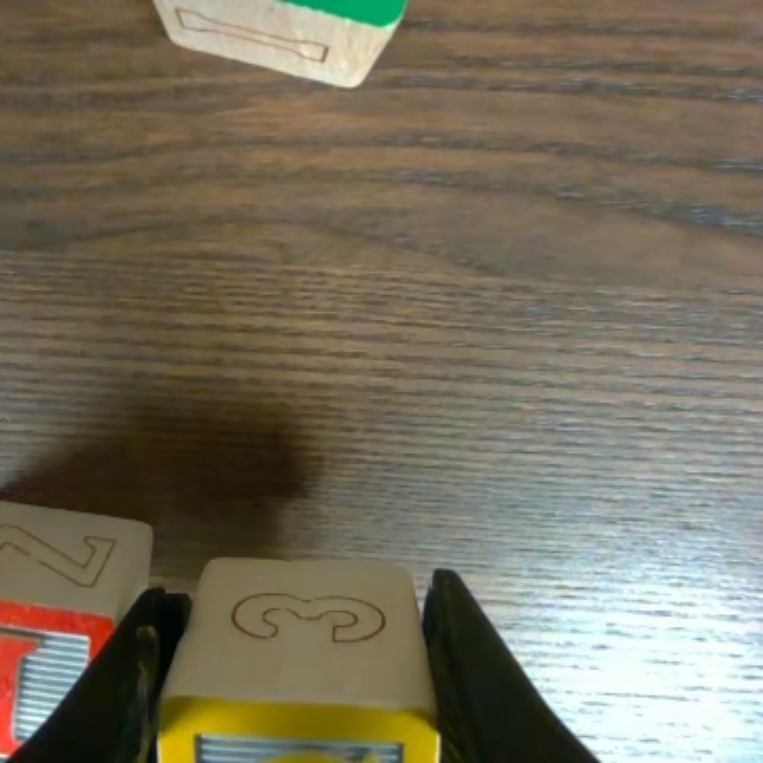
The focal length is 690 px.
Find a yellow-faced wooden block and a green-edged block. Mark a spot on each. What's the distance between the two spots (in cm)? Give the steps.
Yellow-faced wooden block: at (295, 634), depth ≈ 8.1 cm
Green-edged block: at (285, 32), depth ≈ 10.2 cm
Gap across the image ≈ 8.2 cm
Depth gap = 10.2 - 8.1 = 2.1 cm
Distance = sqrt(gap across the image^2 + depth gap^2) = sqrt(8.2^2 + 2.1^2) = 8.5 cm
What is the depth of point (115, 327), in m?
0.113
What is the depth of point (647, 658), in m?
0.127
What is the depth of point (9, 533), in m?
0.109
